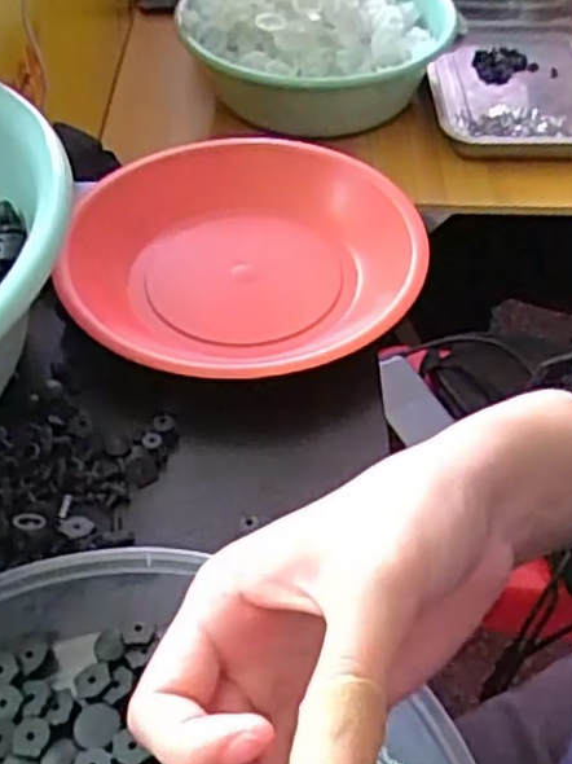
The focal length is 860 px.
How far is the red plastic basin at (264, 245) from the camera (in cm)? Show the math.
Edges: (58, 259), (429, 259)
True size: about 20.2 cm
Size in the image = 429 - 58 = 371 px
Depth = focal length * true size / size in the image = 860 * 20.2 / 371 = 46.8 cm
